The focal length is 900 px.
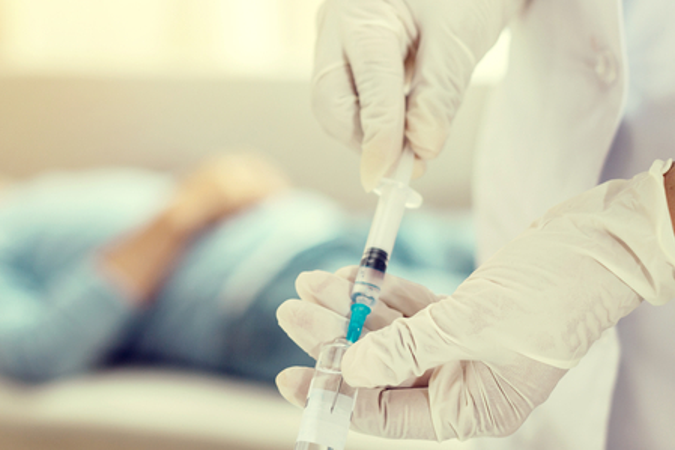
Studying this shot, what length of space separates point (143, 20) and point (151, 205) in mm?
958

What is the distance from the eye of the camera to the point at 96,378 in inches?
59.0

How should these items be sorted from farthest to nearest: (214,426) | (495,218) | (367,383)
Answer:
1. (214,426)
2. (495,218)
3. (367,383)

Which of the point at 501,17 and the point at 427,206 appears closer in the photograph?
the point at 501,17

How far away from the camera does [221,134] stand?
2052 mm

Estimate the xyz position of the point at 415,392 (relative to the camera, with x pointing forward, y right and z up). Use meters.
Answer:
(0.51, 0.04, -0.09)

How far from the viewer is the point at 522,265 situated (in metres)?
0.48

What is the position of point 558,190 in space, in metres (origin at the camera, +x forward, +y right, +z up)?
(0.67, 0.16, 0.02)

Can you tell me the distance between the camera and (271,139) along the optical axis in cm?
203

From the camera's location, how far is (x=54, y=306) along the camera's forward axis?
148 centimetres

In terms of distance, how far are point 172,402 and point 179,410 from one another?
0.03 meters

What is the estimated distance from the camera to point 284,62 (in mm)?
2470

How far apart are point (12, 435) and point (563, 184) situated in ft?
3.49

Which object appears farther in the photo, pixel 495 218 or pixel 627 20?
pixel 495 218

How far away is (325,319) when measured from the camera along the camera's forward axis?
1.66 ft

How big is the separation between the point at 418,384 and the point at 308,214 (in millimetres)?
1138

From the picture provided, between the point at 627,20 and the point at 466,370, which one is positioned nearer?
the point at 466,370

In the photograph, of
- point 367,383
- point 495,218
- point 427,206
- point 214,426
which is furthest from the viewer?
point 427,206

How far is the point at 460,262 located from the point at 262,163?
1.66 ft

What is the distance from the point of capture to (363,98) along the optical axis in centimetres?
56

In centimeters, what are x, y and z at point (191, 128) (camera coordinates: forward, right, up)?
(208, -34, 22)

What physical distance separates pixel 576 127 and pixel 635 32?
7cm

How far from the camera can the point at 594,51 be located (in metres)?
0.63
